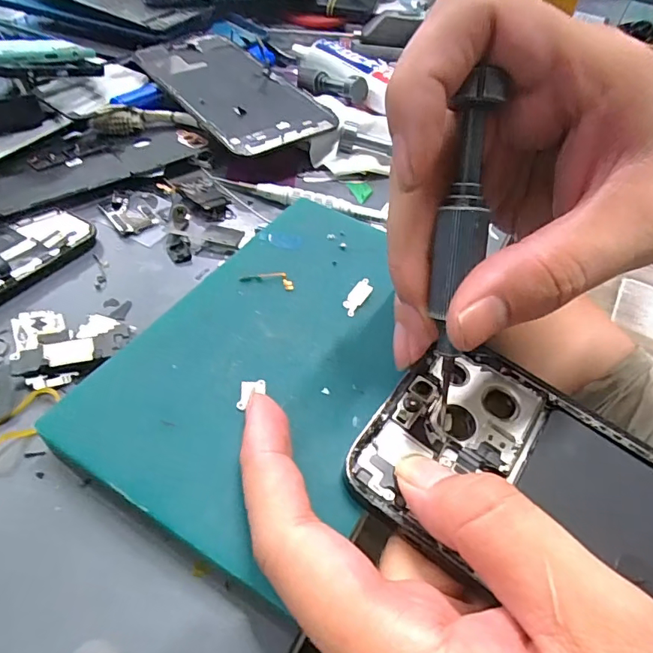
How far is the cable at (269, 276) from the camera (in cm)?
21.8
